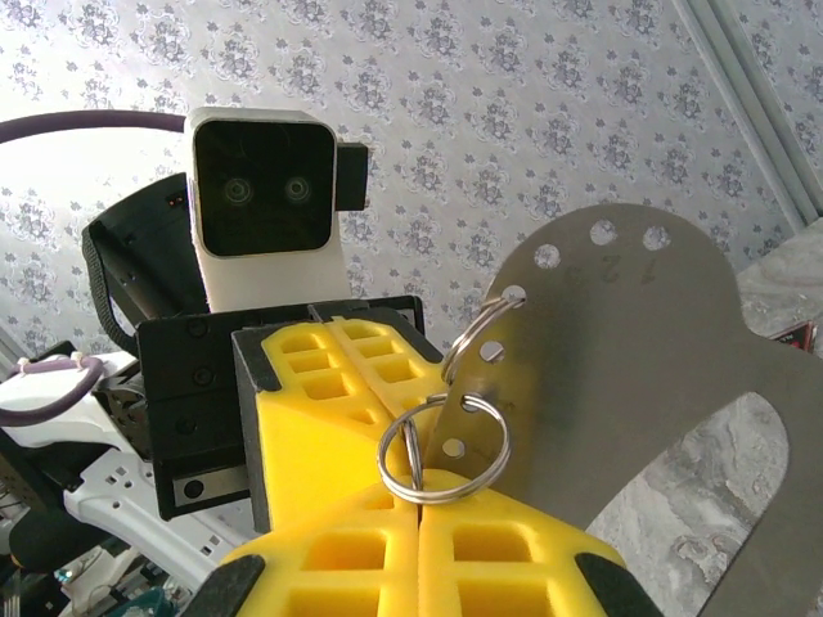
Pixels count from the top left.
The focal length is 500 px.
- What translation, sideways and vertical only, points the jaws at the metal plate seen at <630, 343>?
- 43 mm right, then 22 mm up
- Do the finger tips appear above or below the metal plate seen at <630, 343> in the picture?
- below
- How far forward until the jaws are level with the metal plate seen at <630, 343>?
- 19 mm
